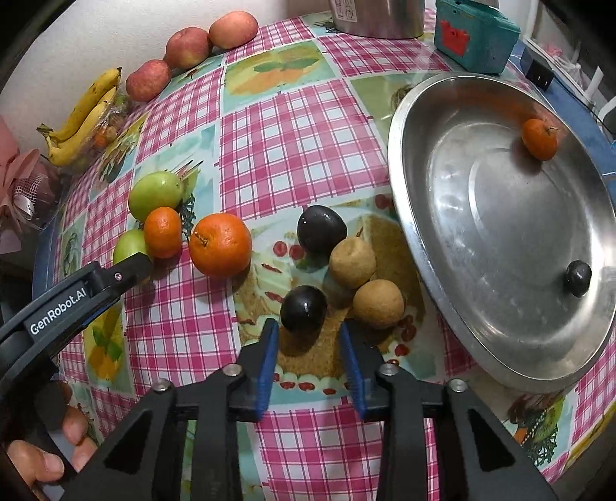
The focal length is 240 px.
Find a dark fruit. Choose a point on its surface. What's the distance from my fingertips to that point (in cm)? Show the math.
Where the fingertips would meet: at (309, 330), depth ≈ 12.9 cm
Dark fruit: at (322, 228), depth ≈ 12.3 cm
Ahead = object depth - fingertip depth = 12.3 - 12.9 = -0.6 cm
Right of the fingertips ≈ 0.7 cm
Down from the fingertips ≈ -5.6 cm
Distance = sqrt(ahead^2 + right^2 + down^2) = sqrt((-0.6)^2 + 0.7^2 + (-5.6)^2) = 5.7 cm
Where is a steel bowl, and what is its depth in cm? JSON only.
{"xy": [495, 221], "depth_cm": 11.9}
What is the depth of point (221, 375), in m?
0.073
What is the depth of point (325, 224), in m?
0.123
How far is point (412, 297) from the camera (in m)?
0.124
